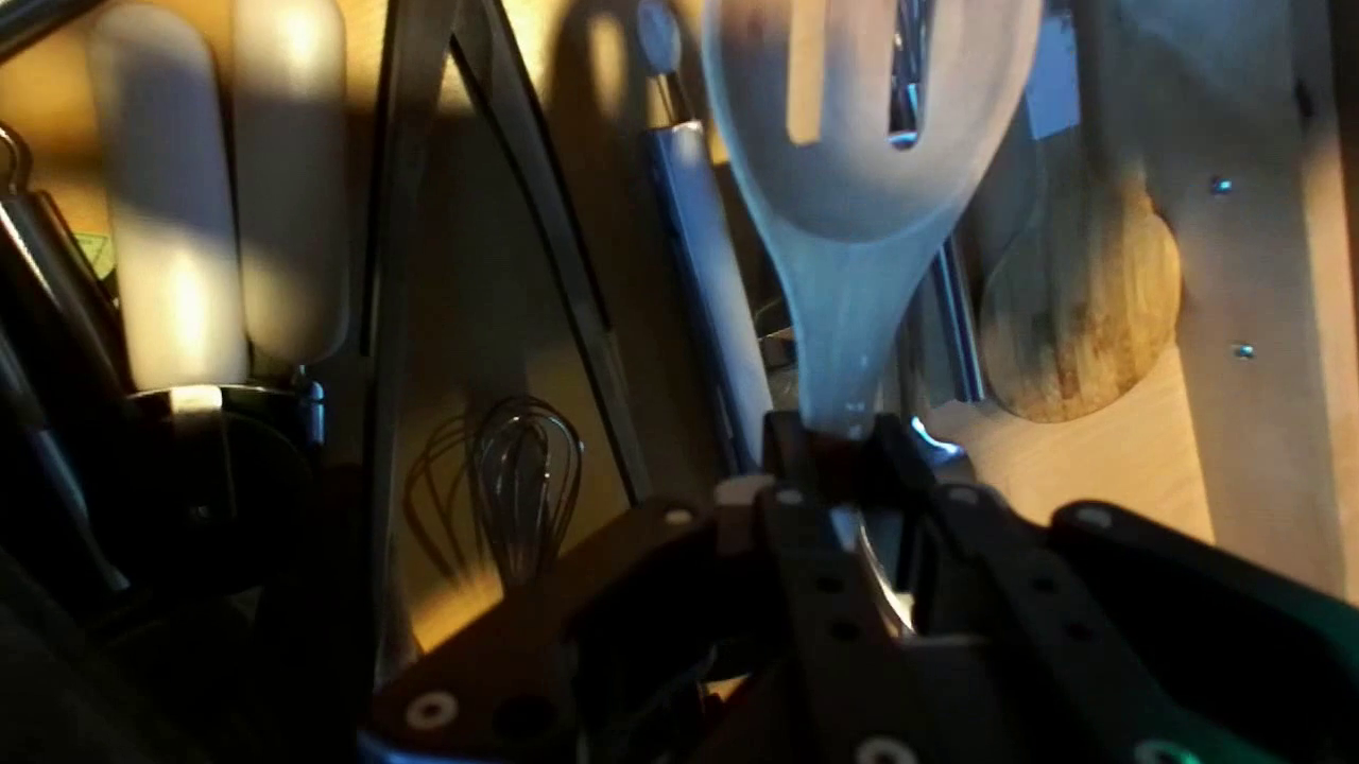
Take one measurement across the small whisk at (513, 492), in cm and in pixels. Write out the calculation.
True size ~ 3.7 cm
Edges: (475, 496), (578, 487)
Size in pixels = sqrt((578 - 475)**2 + (496 - 487)**2) = 103 px
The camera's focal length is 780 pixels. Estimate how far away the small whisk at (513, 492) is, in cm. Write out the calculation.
Depth = focal length * true size / size in pixels = 780 * 3.7 / 103 = 28.0 cm
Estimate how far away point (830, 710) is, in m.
0.074
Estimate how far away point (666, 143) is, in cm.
25.4
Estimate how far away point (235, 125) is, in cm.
22.5
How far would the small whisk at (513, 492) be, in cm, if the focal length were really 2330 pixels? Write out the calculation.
Depth = focal length * true size / size in pixels = 2330 * 3.7 / 103 = 83.7 cm
